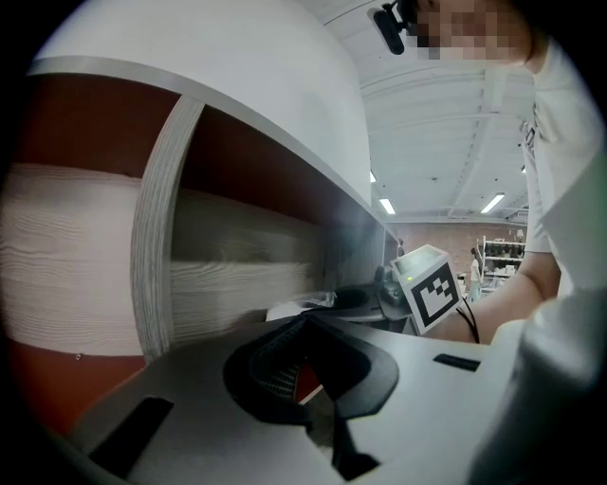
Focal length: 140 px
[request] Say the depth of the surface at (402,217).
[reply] 431.5 centimetres
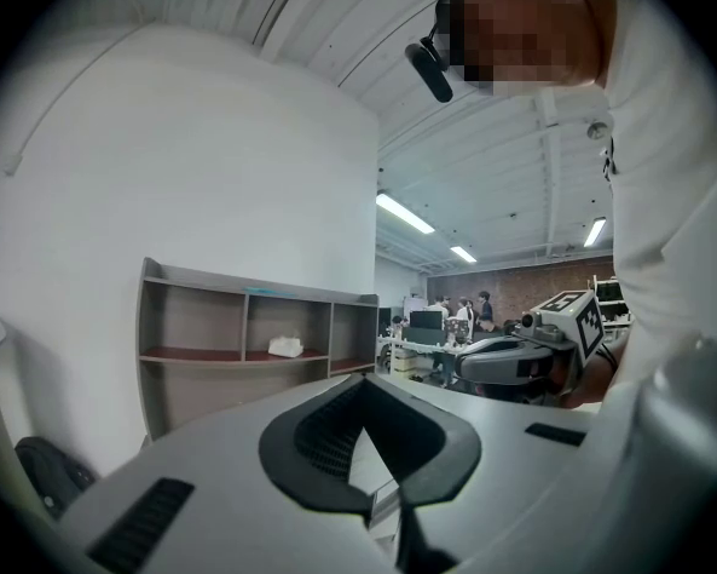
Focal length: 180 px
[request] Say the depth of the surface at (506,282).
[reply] 401.5 centimetres
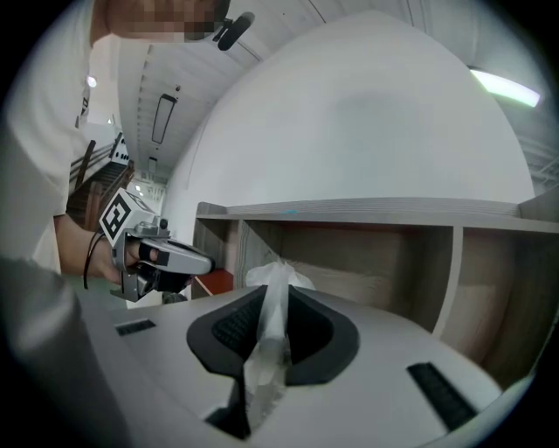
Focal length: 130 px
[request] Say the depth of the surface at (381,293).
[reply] 19.9 centimetres
